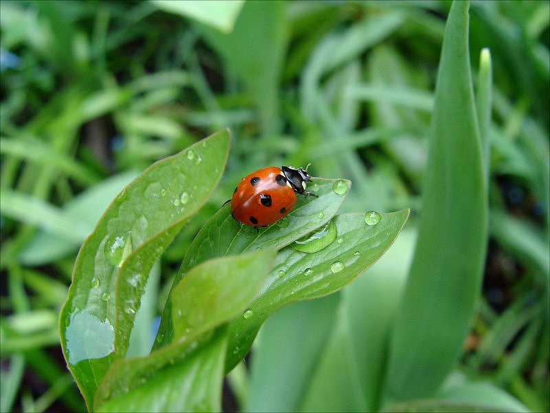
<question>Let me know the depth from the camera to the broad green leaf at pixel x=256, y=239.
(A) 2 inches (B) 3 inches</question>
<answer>(A) 2 inches</answer>
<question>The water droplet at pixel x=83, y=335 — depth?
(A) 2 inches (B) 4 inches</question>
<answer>(A) 2 inches</answer>
